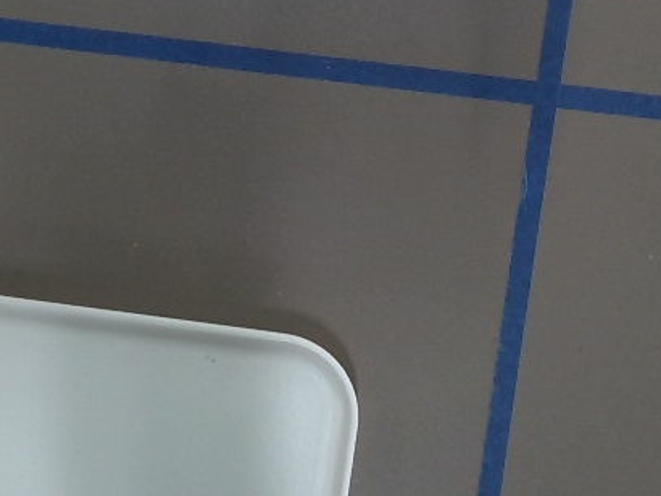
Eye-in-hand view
[request] The spot at pixel [236, 451] — depth? Measure in centimeters.
[reply] 32.3
[request] Please compute the straight-line distance between the spot at pixel [574, 345] and the spot at pixel [415, 285]. Measure in centimeters.
[reply] 7.3
[request] Camera distance of the spot at pixel [594, 34]? Measure in centimeters.
[reply] 31.4
[request] How far would I have to move to get from the spot at pixel [136, 359] to the spot at pixel [236, 451] in a straight line? Measure in centimeters.
[reply] 5.9
[request] what is distance of the spot at pixel [136, 359] to the camera
Measure in centimeters.
[reply] 31.8
[request] How long would a straight line from the spot at pixel [594, 34] to the spot at pixel [468, 272] be? Measure in centimeters.
[reply] 11.2
